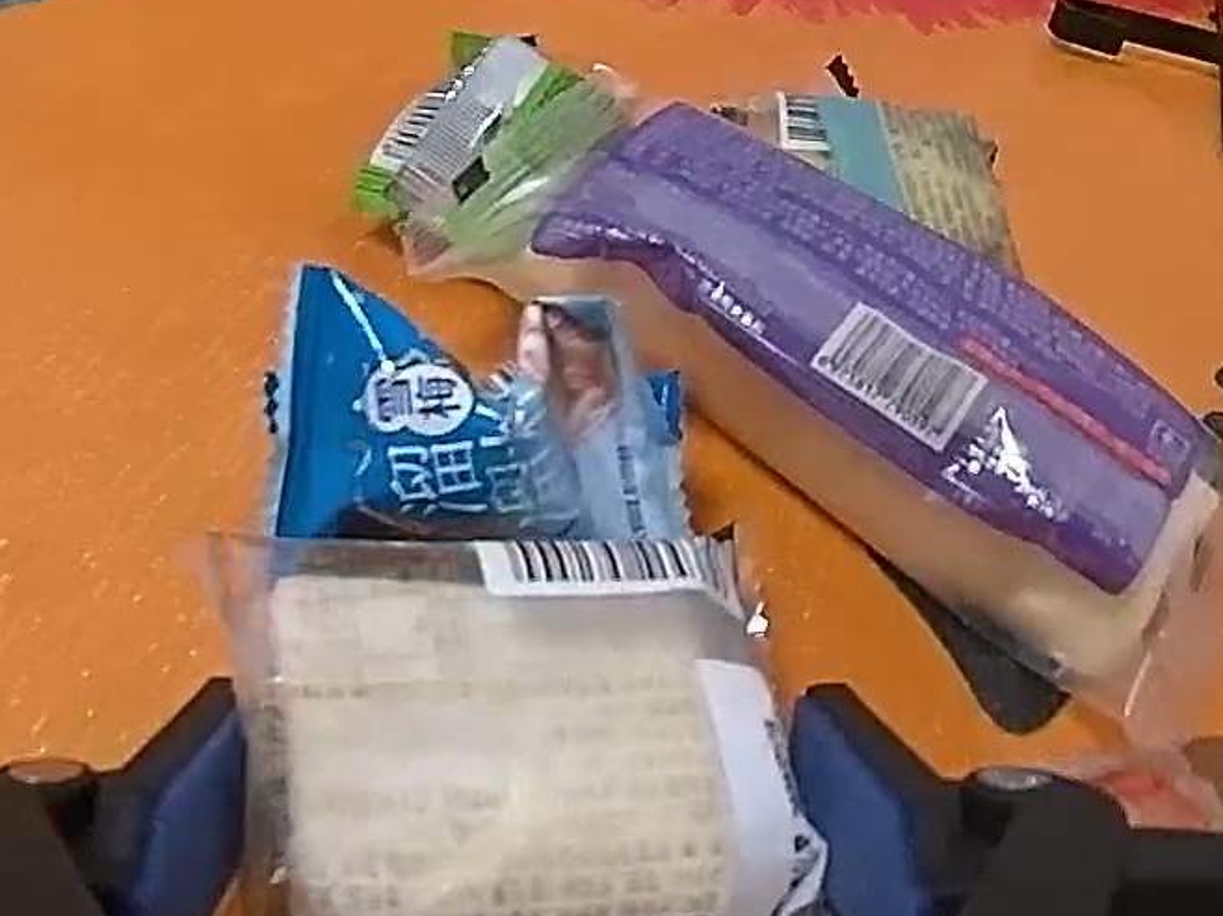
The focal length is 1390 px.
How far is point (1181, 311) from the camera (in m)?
0.275
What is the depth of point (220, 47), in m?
0.303
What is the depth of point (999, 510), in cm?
18.6
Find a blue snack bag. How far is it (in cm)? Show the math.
Location: (385, 428)
Edges: (268, 402), (679, 402)
Size in pixels = 679 − 268 = 411 px
Real size ≈ 5.7 cm
Depth = focal length × real size ÷ size in pixels = 1390 × 5.7 ÷ 411 = 19.3 cm
